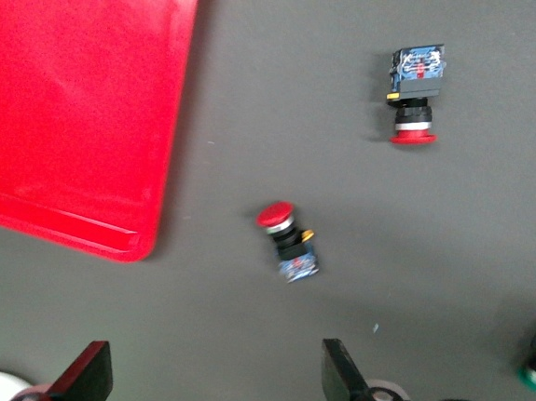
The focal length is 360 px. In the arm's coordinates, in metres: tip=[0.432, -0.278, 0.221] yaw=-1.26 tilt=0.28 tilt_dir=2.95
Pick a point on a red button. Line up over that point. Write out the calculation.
Red button: at (290, 241)
Spot straight below the gripper: (258, 221)
Error right in the picture: about 0.031 m
Error up in the picture: about -0.021 m
Picture right, in the arm's axes = (cos(yaw), sin(yaw)) = (cos(-1.26), sin(-1.26)) = (0.306, -0.952)
Picture up, in the arm's axes = (-sin(yaw), cos(yaw)) = (0.952, 0.306)
Move = error right * picture right + error up * picture up = 0.031 * (0.306, -0.952) + (-0.021) * (0.952, 0.306) = (-0.011, -0.036) m
Target = tip + move = (0.432, -0.278) + (-0.011, -0.036) = (0.421, -0.314) m
Distance to move = sqrt((-0.011)^2 + (-0.036)^2) = 0.038 m
Lined up already (within 0.02 m)? 0.038 >= 0.02, so no
